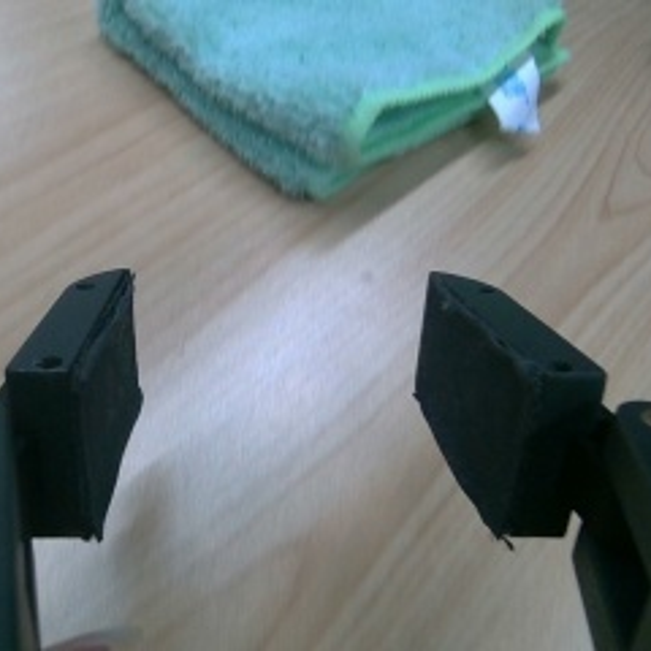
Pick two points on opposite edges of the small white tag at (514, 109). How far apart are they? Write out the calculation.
Actual size: about 2.0 cm
Edge pixels: (514, 71), (514, 131)
Size in the image = 131 - 71 = 60 px
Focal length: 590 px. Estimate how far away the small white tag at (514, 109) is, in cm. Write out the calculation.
Distance from the camera = focal length * actual size / size in the image = 590 * 2.0 / 60 = 19.7 cm
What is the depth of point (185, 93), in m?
0.191
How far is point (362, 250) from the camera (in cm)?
16.9
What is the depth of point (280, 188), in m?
0.180
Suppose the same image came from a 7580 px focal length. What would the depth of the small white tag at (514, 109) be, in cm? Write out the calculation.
Distance from the camera = focal length * actual size / size in the image = 7580 * 2.0 / 60 = 252.7 cm
